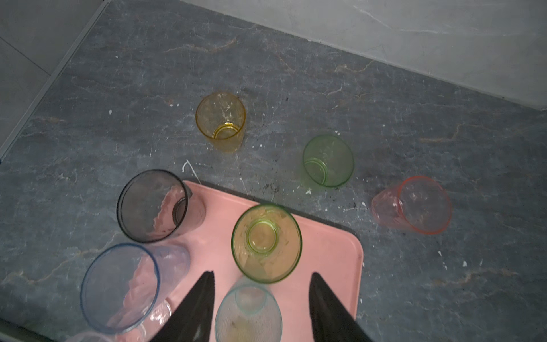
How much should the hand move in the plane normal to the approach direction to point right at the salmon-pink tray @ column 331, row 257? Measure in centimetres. right by 13.3, down by 20.4
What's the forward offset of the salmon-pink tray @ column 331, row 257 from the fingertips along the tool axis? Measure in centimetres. 18.5
